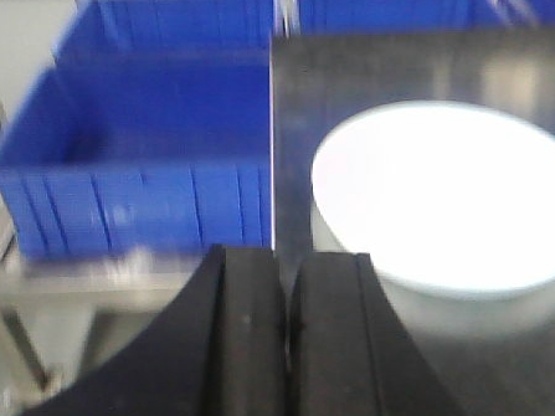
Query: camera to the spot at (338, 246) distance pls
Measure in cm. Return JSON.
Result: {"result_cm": 38.9}
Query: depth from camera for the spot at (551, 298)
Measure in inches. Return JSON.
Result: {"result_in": 14.2}
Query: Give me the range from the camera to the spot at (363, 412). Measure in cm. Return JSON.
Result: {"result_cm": 7.8}
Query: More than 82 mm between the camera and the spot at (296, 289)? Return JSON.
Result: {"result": true}
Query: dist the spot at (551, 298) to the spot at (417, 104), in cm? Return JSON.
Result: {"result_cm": 20.7}
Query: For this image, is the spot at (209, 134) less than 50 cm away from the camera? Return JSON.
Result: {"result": false}
